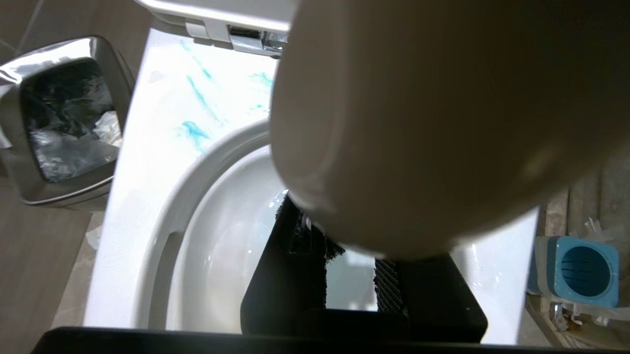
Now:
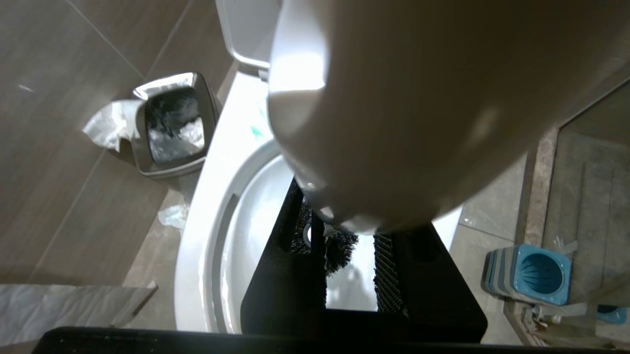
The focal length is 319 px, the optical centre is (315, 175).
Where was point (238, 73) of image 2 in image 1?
[153, 32]
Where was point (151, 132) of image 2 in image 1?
[38, 133]
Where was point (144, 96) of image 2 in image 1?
[17, 78]
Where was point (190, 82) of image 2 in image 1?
[88, 53]
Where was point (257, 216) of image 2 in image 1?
[215, 253]
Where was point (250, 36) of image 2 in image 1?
out of view
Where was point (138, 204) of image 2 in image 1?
[51, 231]
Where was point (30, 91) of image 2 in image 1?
out of view
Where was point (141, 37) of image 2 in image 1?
out of view
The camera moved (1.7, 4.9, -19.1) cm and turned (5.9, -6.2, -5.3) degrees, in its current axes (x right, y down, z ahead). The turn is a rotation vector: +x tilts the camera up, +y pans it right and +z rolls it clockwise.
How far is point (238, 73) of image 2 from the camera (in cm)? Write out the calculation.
In image 1: (153, 32)
Lens distortion: small
With the camera's turn undone = (153, 32) rotated by (-5.9, 6.2, 5.3) degrees = (211, 64)
Parallax in x = 211 - 238 = -27 px
Pixels from centre = 211 - 315 = -104 px
Depth = (focal length * move right - pixels from centre * move ahead) / parallax = (319 * 1.7 - (-104) * (-19.1)) / (-27) = (542.3 - 1986.4) / (-27) = -1444.1 / (-27) = 53.5 cm
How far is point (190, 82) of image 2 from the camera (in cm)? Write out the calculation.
In image 1: (88, 53)
Lens distortion: small
With the camera's turn undone = (88, 53) rotated by (-5.9, 6.2, 5.3) degrees = (152, 79)
Parallax in x = 152 - 190 = -38 px
Pixels from centre = 152 - 315 = -163 px
Depth = (focal length * move right - pixels from centre * move ahead) / parallax = (319 * 1.7 - (-163) * (-19.1)) / (-38) = (542.3 - 3113.3) / (-38) = -2571 / (-38) = 67.7 cm
